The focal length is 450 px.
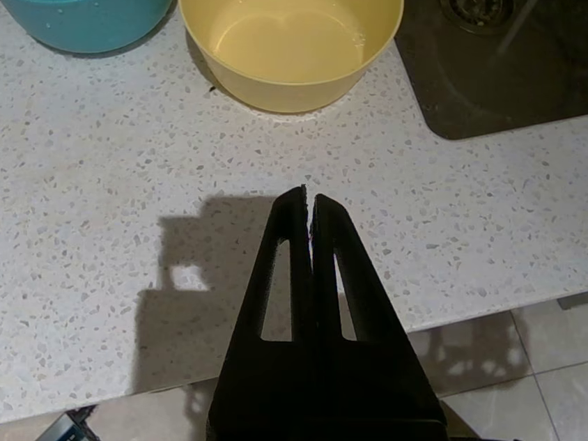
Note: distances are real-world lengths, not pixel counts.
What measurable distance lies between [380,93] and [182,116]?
123mm

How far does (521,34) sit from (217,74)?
20.5 cm

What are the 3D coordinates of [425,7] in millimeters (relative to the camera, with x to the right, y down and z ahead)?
(88, -143, 312)

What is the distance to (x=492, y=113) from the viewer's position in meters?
0.29

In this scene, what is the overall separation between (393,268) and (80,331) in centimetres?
16.7

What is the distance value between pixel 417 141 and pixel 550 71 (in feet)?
0.34

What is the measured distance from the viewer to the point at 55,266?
0.769 feet

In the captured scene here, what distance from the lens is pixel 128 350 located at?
22.2cm

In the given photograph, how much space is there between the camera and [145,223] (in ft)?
0.81

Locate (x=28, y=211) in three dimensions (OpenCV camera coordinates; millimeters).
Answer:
(-149, -5, 245)

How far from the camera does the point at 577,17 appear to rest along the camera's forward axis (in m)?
0.32

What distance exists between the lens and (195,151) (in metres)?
0.27

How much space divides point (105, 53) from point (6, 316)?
0.17 metres

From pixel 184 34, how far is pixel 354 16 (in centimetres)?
11.0

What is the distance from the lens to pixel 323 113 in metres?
0.28

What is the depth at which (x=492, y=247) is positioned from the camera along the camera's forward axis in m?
0.26

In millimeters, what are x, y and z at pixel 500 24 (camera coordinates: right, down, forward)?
(137, -131, 313)

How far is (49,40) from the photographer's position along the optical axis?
0.839ft
